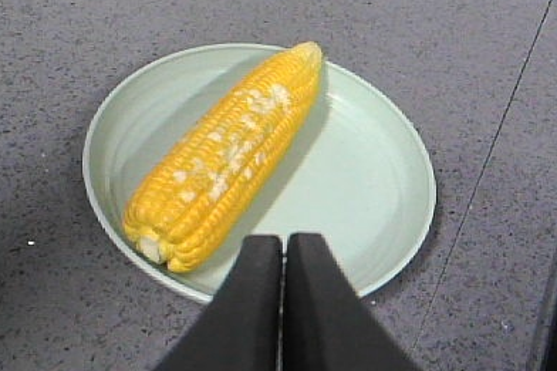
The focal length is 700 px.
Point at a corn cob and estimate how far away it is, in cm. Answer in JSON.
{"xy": [181, 213], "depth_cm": 33.4}
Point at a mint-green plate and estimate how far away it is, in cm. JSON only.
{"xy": [354, 181], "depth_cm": 42.4}
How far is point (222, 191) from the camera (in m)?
0.35
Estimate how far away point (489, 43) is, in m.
0.56
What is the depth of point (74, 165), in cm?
40.5
